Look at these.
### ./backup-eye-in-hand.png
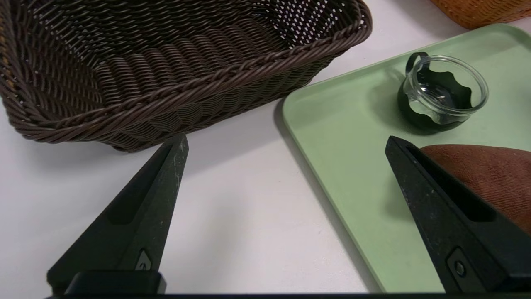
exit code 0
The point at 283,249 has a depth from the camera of 235 mm.
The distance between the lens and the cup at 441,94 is 273 mm.
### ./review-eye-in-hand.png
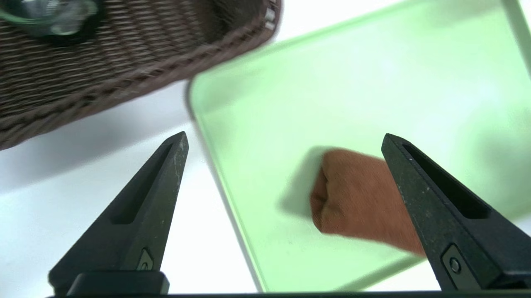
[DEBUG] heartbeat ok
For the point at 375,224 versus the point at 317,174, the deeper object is the point at 317,174.
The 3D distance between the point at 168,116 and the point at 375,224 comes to 220 mm.
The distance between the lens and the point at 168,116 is 272 mm.
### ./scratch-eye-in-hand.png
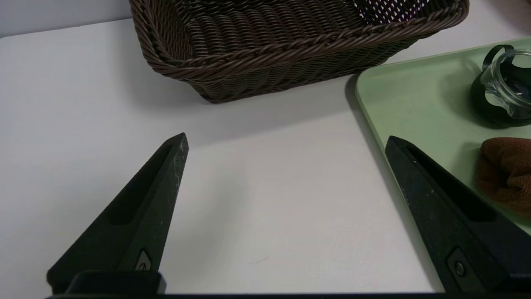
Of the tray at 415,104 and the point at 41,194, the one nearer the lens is the point at 41,194.
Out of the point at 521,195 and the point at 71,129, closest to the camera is the point at 521,195.
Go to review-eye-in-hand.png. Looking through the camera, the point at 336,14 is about 294 mm away.
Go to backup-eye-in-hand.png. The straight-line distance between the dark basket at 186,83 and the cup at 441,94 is 252 mm.
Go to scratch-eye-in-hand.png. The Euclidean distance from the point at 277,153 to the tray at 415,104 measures 172 mm.
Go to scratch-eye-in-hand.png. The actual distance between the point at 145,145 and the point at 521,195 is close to 344 mm.
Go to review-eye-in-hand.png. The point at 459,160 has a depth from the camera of 292 mm.
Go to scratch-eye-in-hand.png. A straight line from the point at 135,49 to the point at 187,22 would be 75 mm long.
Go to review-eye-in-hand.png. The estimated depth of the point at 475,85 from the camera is 299 mm.
